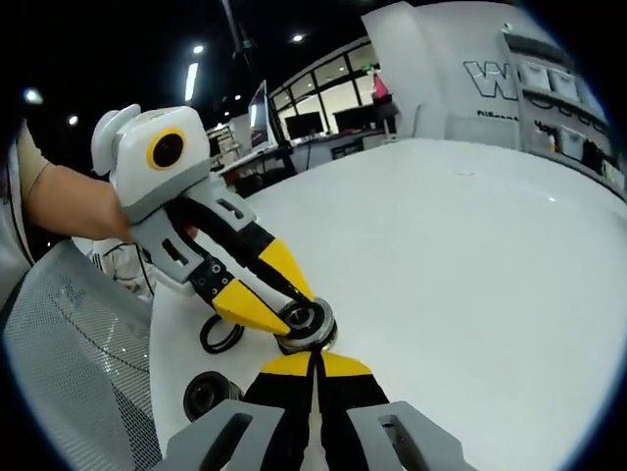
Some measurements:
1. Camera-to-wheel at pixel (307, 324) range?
12.3cm
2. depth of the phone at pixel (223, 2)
not visible
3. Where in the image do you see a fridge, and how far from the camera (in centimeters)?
not in the image
